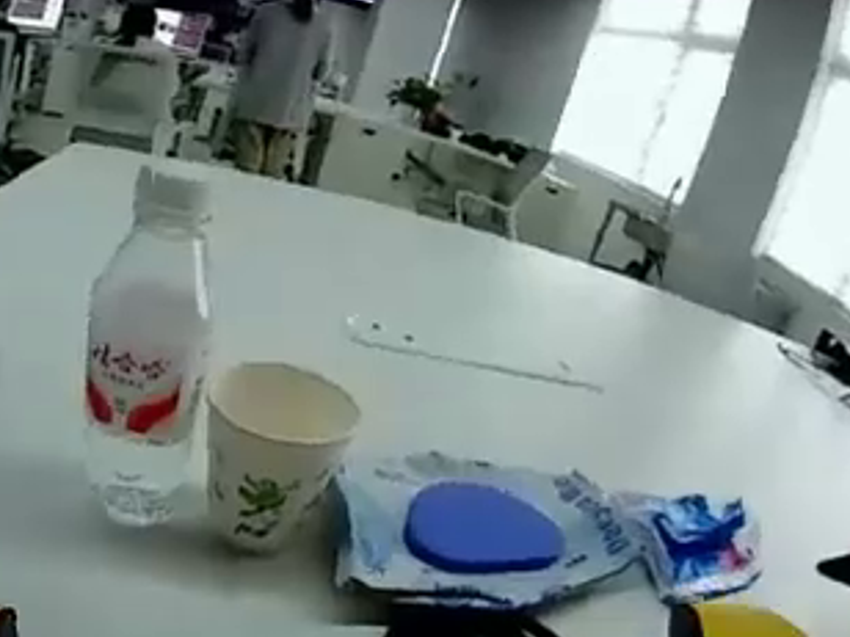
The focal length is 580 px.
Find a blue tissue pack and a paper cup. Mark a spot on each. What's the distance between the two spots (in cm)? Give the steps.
Blue tissue pack: at (699, 536), depth ~ 37.0 cm
Paper cup: at (280, 450), depth ~ 25.0 cm
Difference across the image ~ 31.2 cm
Depth difference = 37.0 - 25.0 = 12.0 cm
Distance = sqrt(difference across the image**2 + depth difference**2) = sqrt(31.2**2 + 12.0**2) = 33.4 cm
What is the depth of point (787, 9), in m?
2.041
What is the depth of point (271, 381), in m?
0.293
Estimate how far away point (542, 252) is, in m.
1.157
